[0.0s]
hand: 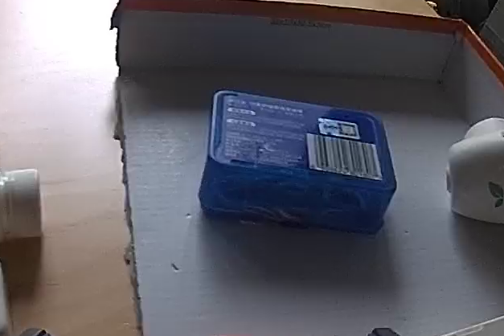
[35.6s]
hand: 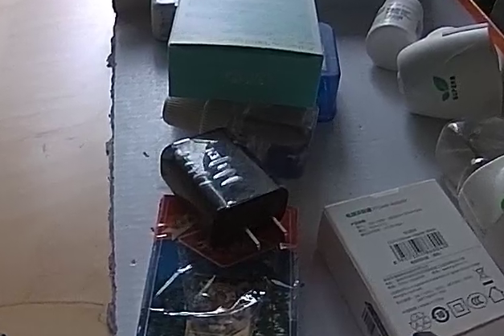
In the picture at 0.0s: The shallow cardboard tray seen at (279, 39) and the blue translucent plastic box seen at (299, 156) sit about 11.2 centimetres from each other.
